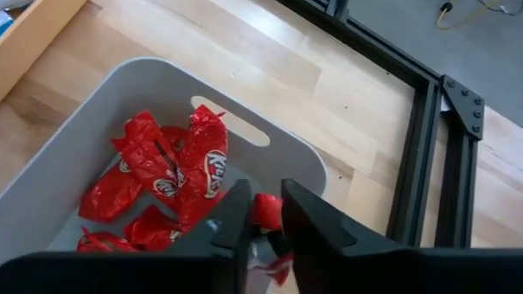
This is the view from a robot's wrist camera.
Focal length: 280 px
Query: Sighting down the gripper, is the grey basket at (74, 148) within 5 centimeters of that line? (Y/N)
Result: N
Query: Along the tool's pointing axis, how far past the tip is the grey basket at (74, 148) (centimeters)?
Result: 4.6 centimeters
